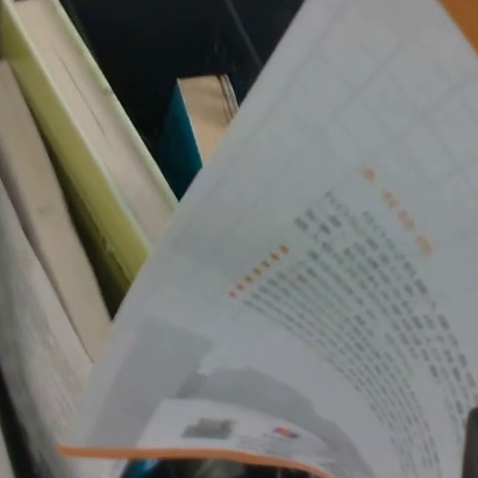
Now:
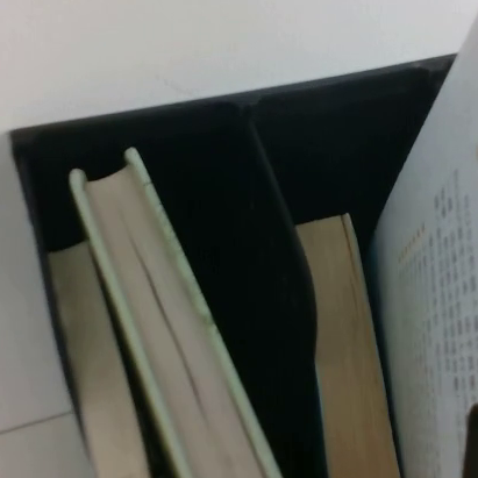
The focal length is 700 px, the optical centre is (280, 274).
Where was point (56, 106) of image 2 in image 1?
out of view
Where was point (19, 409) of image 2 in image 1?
out of view
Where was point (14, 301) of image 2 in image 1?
out of view
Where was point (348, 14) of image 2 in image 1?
out of view
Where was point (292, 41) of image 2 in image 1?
out of view
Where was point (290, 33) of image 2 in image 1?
out of view
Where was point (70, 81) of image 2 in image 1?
out of view
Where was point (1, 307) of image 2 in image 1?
out of view
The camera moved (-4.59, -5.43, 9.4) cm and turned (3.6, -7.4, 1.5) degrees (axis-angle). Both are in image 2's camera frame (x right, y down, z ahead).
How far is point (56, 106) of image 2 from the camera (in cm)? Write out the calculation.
Same point in image 1: out of view, so can't triangulate
Depth: about 24.8 cm
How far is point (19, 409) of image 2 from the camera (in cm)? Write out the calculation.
Same point in image 1: out of view, so can't triangulate
Depth: about 45.2 cm
